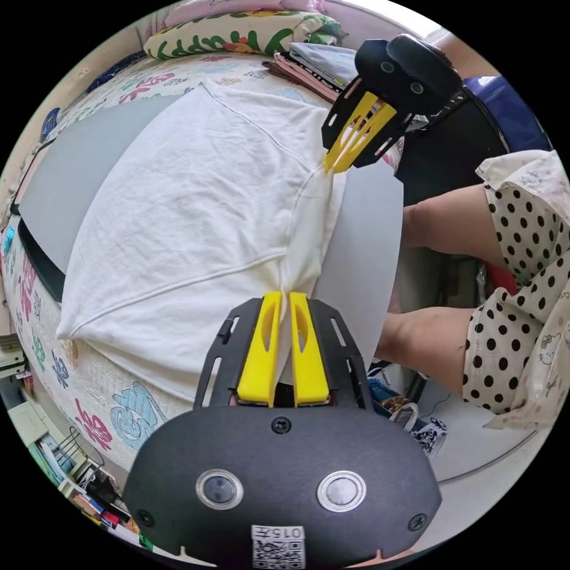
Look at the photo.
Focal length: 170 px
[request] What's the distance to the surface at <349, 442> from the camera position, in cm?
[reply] ~3.8 centimetres
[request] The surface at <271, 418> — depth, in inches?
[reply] ~1.8 inches
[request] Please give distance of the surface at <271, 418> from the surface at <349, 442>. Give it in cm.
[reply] ~2.7 centimetres
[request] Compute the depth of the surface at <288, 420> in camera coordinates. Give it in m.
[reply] ~0.046 metres
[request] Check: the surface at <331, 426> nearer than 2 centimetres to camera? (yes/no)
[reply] No
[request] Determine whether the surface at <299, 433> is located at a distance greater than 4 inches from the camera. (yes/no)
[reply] No
